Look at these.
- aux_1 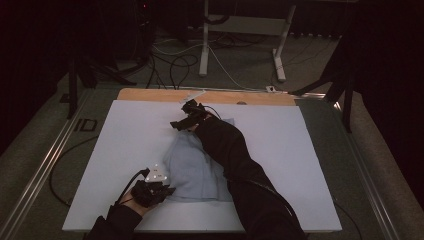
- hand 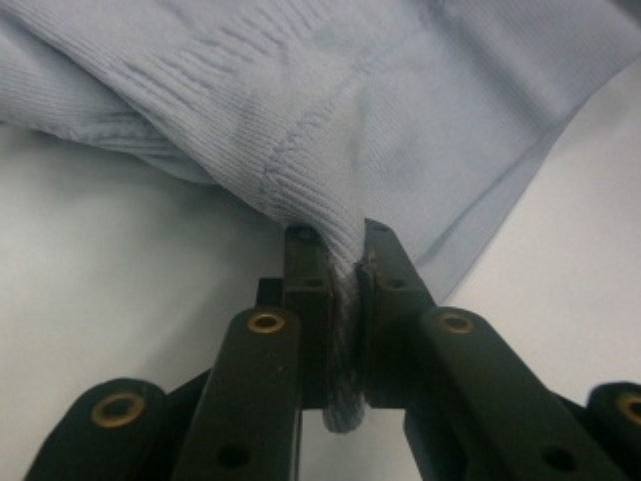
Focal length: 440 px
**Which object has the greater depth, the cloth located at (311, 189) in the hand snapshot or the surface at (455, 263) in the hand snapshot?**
The surface at (455, 263) in the hand snapshot

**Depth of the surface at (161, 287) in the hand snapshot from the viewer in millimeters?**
124 millimetres

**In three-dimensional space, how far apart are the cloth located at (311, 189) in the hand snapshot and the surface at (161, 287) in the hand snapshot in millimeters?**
57 millimetres

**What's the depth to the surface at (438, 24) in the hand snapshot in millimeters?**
160 millimetres

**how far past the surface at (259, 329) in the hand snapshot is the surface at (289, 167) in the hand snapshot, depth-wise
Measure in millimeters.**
29 millimetres

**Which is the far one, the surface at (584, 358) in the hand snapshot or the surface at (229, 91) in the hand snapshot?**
The surface at (584, 358) in the hand snapshot

